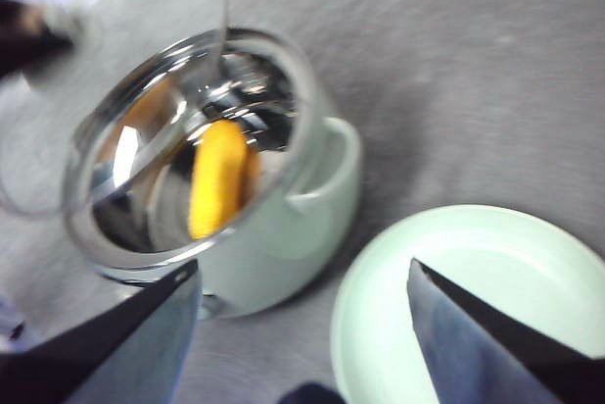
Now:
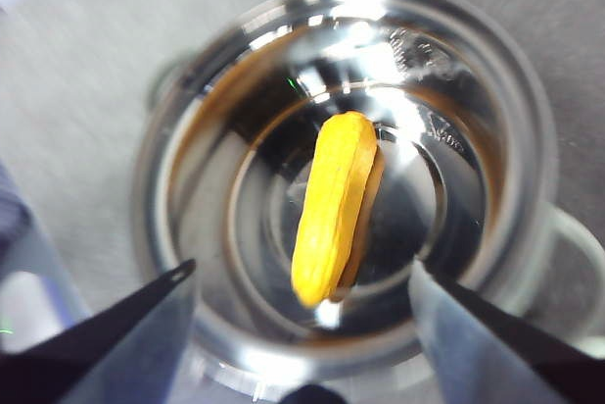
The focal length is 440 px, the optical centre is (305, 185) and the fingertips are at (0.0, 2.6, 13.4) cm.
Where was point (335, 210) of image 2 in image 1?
[215, 178]
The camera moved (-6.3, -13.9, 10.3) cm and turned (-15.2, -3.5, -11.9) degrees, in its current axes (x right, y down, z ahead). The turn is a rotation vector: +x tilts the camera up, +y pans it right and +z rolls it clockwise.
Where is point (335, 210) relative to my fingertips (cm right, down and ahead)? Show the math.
Same point in image 1: (215, 178)
Lens distortion: small
Without the rotation = (215, 178) rotated by (15.2, 3.5, 11.9) degrees = (255, 43)
Shift in y = 43 - 210 = -167 px
Pixels from centre = 43 - 185 = -142 px
Depth = (focal length * move down - pixels from centre * move ahead) / shift = (440 * (-13.9) - (-142) * 10.3) / (-167) = (-6116 - (-1462.6)) / (-167) = -4653.4 / (-167) = 27.9 cm
Right of the camera = (x - centre x) * depth / focal length = (335 - 305) * 27.9 / 440 = 1.9 cm
Down from the camera = (y - centre y) * depth / focal length = (210 - 185) * 27.9 / 440 = 1.6 cm
Offset = (right, down, depth) - fingertips = (1.9, 1.6, 27.9) - (0.0, 2.6, 13.4) = (1.9, -1.0, 14.5) cm
Is that point where the fingertips would close? no
